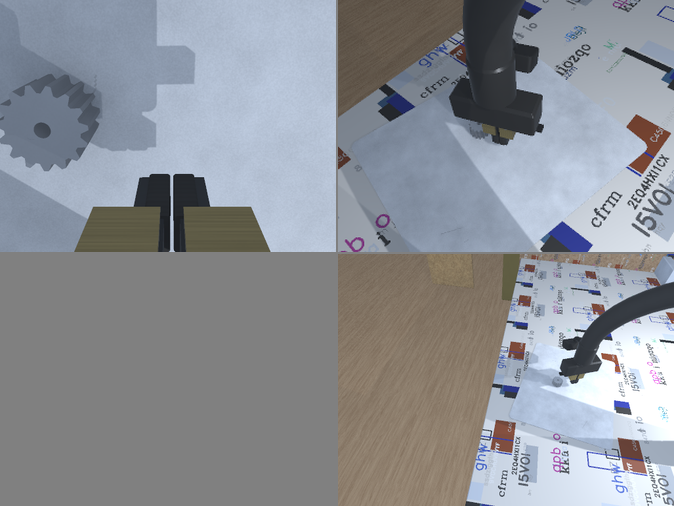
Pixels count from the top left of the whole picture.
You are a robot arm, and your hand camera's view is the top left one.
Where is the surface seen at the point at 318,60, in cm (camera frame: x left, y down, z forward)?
(-6.0, -2.6, 12.1)

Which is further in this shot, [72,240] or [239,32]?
[72,240]

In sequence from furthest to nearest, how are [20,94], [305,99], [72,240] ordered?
1. [72,240]
2. [305,99]
3. [20,94]

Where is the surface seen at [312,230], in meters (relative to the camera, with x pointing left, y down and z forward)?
(-0.071, 0.051, 0.150)

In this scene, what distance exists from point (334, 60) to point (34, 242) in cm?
15.9

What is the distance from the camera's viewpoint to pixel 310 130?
131mm

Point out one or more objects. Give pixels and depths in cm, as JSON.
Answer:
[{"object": "gear", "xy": [51, 113], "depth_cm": 10.6}]

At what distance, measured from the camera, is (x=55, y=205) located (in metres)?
0.14

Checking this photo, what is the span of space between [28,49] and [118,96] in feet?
0.13

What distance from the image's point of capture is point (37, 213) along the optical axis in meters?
0.14

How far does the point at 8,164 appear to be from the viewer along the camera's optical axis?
0.446ft

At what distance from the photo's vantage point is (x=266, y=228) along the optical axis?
0.15 meters

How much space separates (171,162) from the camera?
0.14m

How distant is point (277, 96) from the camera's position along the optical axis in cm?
12.6

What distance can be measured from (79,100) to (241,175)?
78 mm

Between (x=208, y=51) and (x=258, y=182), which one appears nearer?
(x=208, y=51)

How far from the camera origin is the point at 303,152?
13.5 centimetres

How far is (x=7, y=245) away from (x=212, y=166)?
10.8 centimetres
